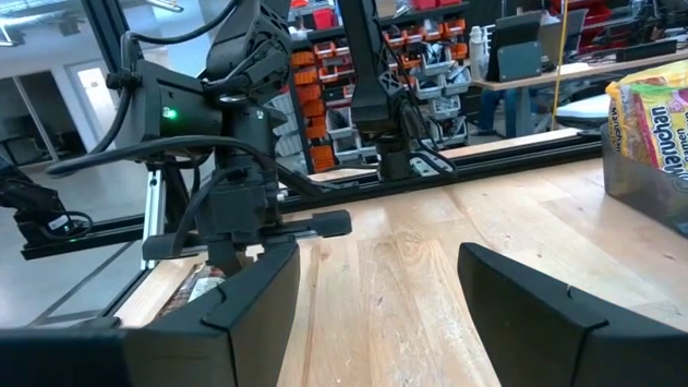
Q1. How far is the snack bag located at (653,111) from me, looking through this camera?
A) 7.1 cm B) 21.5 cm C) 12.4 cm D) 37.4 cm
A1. D

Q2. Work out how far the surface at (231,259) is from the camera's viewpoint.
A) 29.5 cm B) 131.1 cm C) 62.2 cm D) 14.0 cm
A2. A

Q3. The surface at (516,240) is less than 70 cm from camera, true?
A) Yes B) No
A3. A

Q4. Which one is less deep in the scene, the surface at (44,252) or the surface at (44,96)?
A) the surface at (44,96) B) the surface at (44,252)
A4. B

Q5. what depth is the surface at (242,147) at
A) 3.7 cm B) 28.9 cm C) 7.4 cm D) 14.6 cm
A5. B

